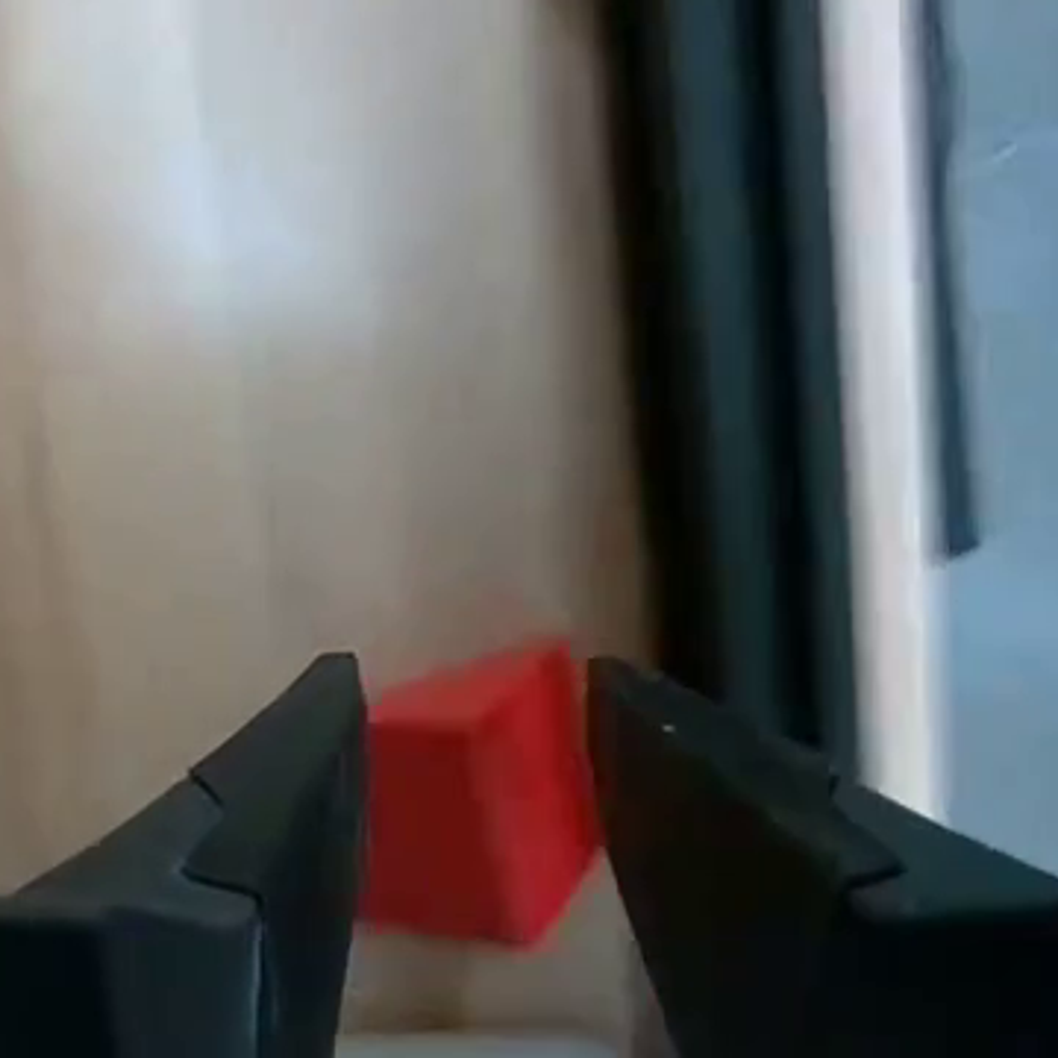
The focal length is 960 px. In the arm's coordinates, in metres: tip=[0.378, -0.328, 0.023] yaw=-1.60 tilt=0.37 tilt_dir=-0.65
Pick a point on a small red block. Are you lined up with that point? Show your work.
Small red block: pixel (468, 809)
Going straight down, the gripper lands at: (442, 664)
Offset right in the image ≈ 0.000 m
Offset up in the image ≈ -0.017 m
Image right, in the arm's axes = (cos(yaw), sin(yaw)) = (cos(-1.60), sin(-1.60)) = (-0.029, -1.000)
Image up, in the arm's axes = (-sin(yaw), cos(yaw)) = (1.000, -0.029)
Move = offset right × image right + offset up × image up = 0.000 × (-0.029, -1.000) + (-0.017) × (1.000, -0.029) = (-0.017, 0.000) m
Goal = tip + move = (0.378, -0.328) + (-0.017, 0.000) = (0.361, -0.328) m
Distance to move = √((-0.017)² + 0.000²) = 0.017 m
Lined up (within 0.02 m)? 0.017 < 0.02, so yes
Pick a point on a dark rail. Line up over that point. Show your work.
Dark rail: pixel (733, 383)
Going straight down, the gripper lands at: (442, 664)
Offset right in the image ≈ 0.036 m
Offset up in the image ≈ 0.037 m
Image right, in the arm's axes = (cos(yaw), sin(yaw)) = (cos(-1.60), sin(-1.60)) = (-0.029, -1.000)
Image up, in the arm's axes = (-sin(yaw), cos(yaw)) = (1.000, -0.029)
Move = offset right × image right + offset up × image up = 0.036 × (-0.029, -1.000) + 0.037 × (1.000, -0.029) = (0.036, -0.037) m
Goal = tip + move = (0.378, -0.328) + (0.036, -0.037) = (0.414, -0.365) m
Distance to move = √(0.036² + (-0.037)²) = 0.052 m
Already lined up (within 0.02 m)? 0.052 ≥ 0.02, so no
